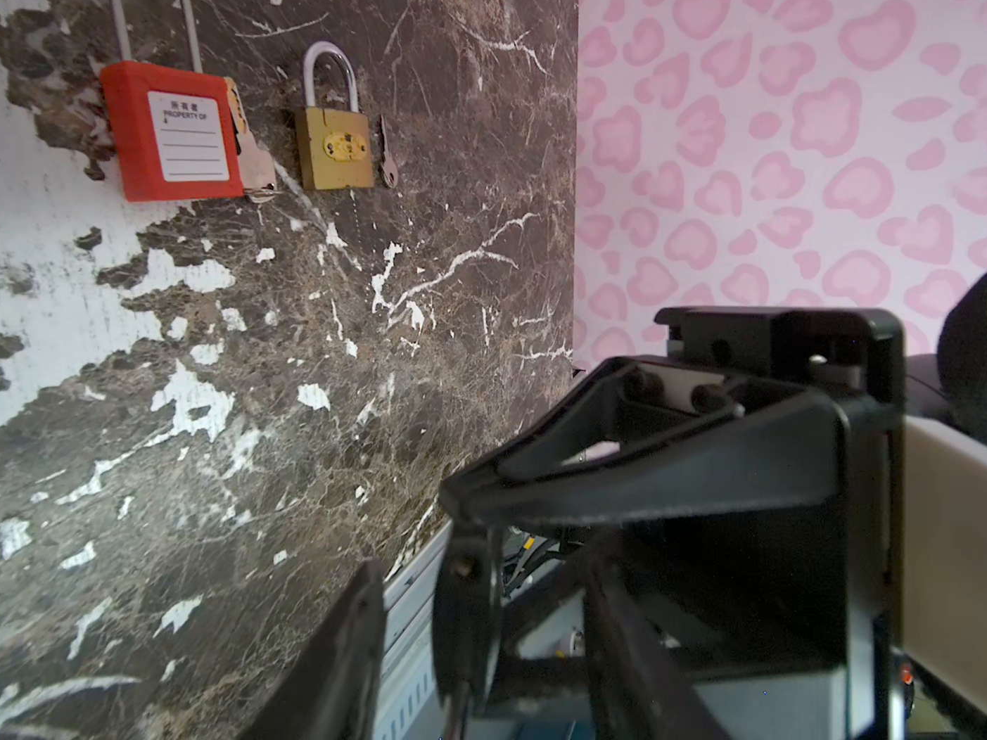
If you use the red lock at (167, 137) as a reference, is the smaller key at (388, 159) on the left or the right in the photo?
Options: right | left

right

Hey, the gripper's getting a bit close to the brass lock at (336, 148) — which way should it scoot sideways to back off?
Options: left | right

right

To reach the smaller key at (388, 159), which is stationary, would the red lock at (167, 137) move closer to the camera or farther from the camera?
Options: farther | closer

farther

